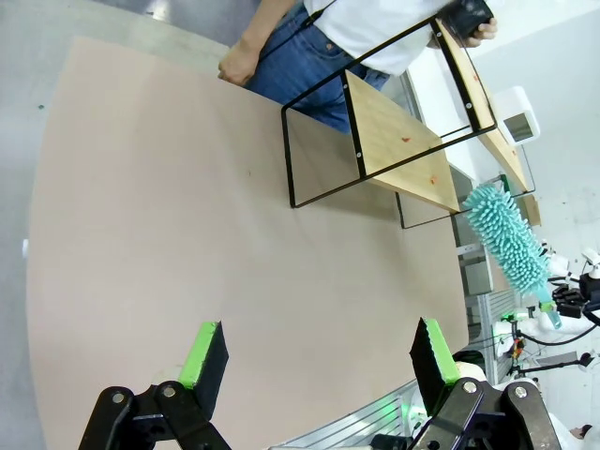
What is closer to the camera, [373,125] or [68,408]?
[68,408]

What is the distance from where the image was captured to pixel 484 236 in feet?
2.096

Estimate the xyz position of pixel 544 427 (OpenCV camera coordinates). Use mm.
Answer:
(65, 53, 62)

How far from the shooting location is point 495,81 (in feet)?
7.299

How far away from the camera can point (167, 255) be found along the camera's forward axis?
0.412 metres

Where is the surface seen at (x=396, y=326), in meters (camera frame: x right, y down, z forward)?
(0.221, 0.222, 0.739)

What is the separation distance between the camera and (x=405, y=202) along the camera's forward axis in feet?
2.992

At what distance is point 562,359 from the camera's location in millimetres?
1865

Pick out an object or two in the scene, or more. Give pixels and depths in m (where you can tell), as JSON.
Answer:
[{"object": "shelf", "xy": [394, 141], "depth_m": 0.583}, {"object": "dark phone", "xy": [466, 17]}, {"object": "duster", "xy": [506, 239], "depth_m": 0.608}]

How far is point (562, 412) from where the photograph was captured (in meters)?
2.539

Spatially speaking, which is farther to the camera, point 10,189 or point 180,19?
point 180,19

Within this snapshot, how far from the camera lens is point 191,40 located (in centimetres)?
143.8

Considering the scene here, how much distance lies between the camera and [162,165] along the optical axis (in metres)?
0.435

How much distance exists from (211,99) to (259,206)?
19.6 cm

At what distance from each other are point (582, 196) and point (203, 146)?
12.128 feet

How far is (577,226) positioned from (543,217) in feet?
1.335

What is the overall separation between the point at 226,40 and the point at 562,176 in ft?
11.009

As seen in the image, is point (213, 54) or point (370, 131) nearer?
point (370, 131)
